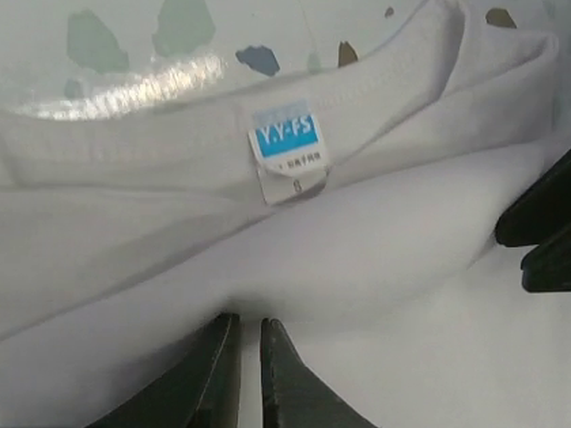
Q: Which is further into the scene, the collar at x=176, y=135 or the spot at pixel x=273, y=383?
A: collar at x=176, y=135
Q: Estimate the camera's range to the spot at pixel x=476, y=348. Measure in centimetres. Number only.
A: 22.4
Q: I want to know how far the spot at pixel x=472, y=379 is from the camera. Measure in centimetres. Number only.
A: 22.4
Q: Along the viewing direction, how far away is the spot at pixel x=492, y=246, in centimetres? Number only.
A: 22.5
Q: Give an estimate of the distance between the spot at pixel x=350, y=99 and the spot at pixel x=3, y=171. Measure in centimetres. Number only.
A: 11.8
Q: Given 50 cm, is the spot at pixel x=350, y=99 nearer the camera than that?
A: Yes.
